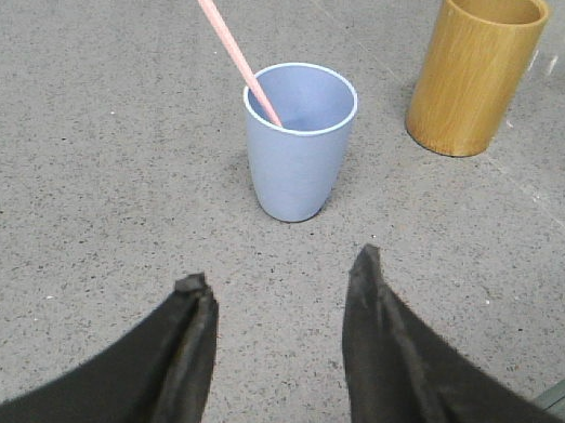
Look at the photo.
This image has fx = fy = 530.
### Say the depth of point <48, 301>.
0.367 m

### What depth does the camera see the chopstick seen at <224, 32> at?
0.331 m

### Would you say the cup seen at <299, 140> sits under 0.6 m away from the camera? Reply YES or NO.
YES

